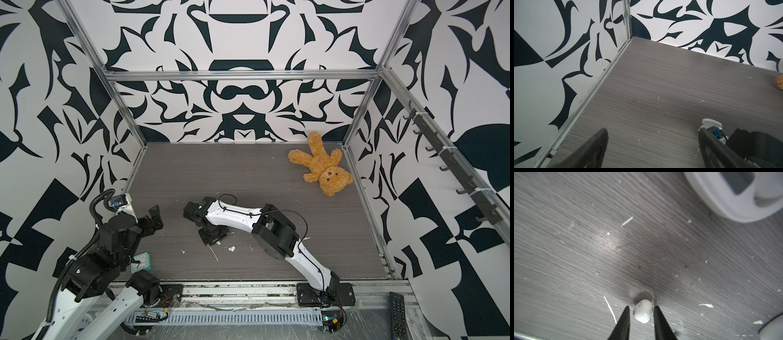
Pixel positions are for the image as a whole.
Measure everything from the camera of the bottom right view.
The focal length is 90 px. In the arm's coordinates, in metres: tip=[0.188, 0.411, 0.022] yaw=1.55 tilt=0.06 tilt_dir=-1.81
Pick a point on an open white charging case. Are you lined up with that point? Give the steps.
Open white charging case: pixel (729, 199)
Where the gripper would land: (641, 310)
Gap right in the picture ≈ 0.043 m
Gap up in the picture ≈ 0.090 m
Picture right, in the arm's axes = (cos(yaw), sin(yaw)) = (cos(1.55), sin(1.55)) = (0.021, 1.000)
Picture up, in the arm's axes = (-sin(yaw), cos(yaw)) = (-1.000, 0.021)
Move = gap right · picture right + gap up · picture up = 0.043 · (0.021, 1.000) + 0.090 · (-1.000, 0.021) = (-0.089, 0.045) m
Goal = tip + move = (0.188, 0.411) + (-0.089, 0.045) = (0.099, 0.456) m
Distance to move = √((-0.089)² + 0.045²) = 0.100 m
Lined up (within 0.02 m)? 0.100 ≥ 0.02, so no
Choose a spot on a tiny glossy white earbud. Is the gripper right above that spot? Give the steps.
Tiny glossy white earbud: pixel (643, 311)
Where the gripper would land: (641, 310)
Gap right in the picture ≈ 0.002 m
Gap up in the picture ≈ 0.003 m
Picture right, in the arm's axes = (cos(yaw), sin(yaw)) = (cos(1.55), sin(1.55)) = (0.021, 1.000)
Picture up, in the arm's axes = (-sin(yaw), cos(yaw)) = (-1.000, 0.021)
Move = gap right · picture right + gap up · picture up = 0.002 · (0.021, 1.000) + 0.003 · (-1.000, 0.021) = (-0.003, 0.002) m
Goal = tip + move = (0.188, 0.411) + (-0.003, 0.002) = (0.185, 0.413) m
Distance to move = √((-0.003)² + 0.002²) = 0.004 m
Lined up (within 0.02 m)? 0.004 < 0.02, so yes
